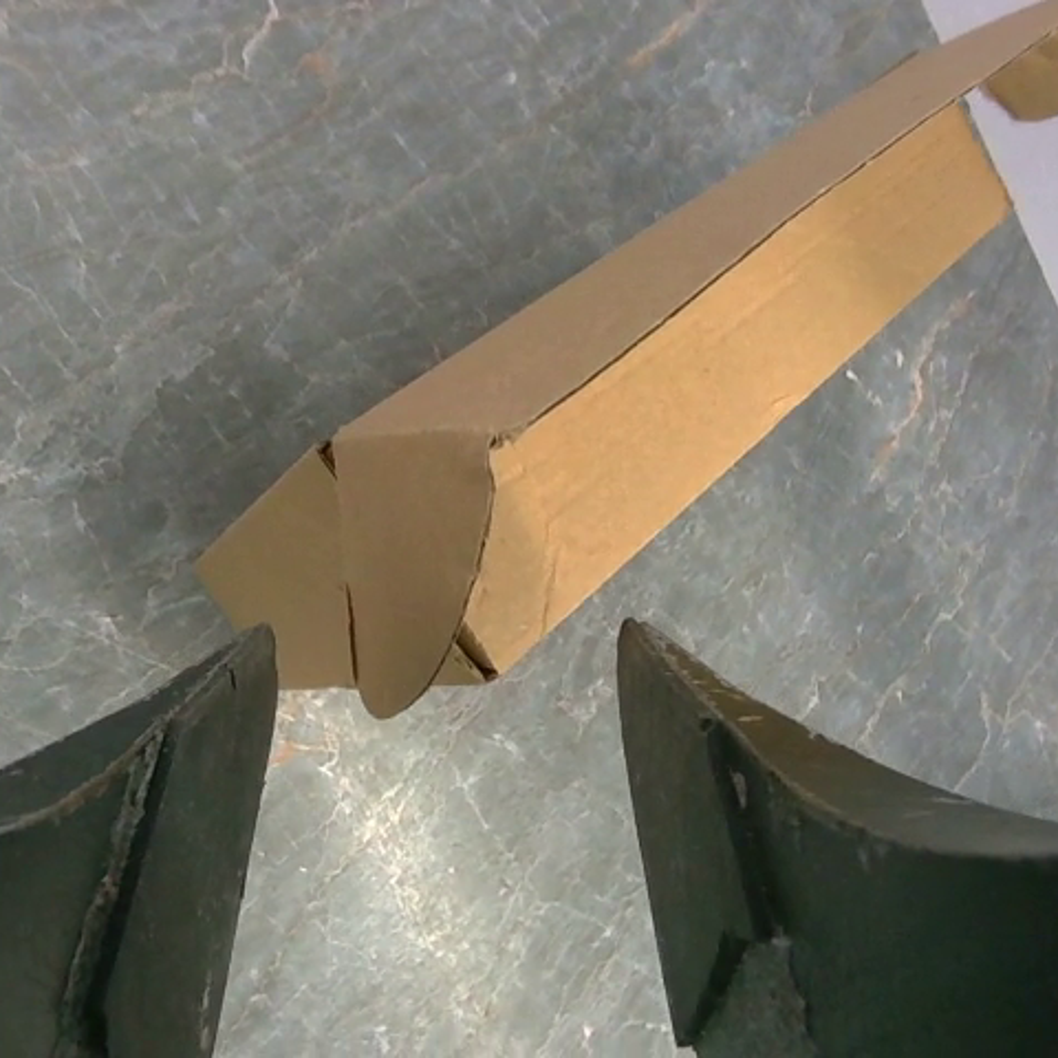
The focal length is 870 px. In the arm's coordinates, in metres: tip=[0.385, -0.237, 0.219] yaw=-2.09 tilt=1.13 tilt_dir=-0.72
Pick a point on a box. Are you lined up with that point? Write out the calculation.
Box: at (435, 538)
Where the gripper would land if it went straight down: (442, 644)
Offset right in the picture ≈ -0.004 m
Offset up in the picture ≈ 0.017 m
Picture right, in the arm's axes = (cos(yaw), sin(yaw)) = (cos(-2.09), sin(-2.09)) = (-0.496, -0.868)
Picture up, in the arm's axes = (-sin(yaw), cos(yaw)) = (0.868, -0.496)
Move = offset right * picture right + offset up * picture up = -0.004 * (-0.496, -0.868) + 0.017 * (0.868, -0.496) = (0.017, -0.005) m
Goal = tip + move = (0.385, -0.237) + (0.017, -0.005) = (0.402, -0.242) m
Length of the move = sqrt(0.017^2 + (-0.005)^2) = 0.018 m
Lined up (within 0.02 m)? 0.018 < 0.02, so yes
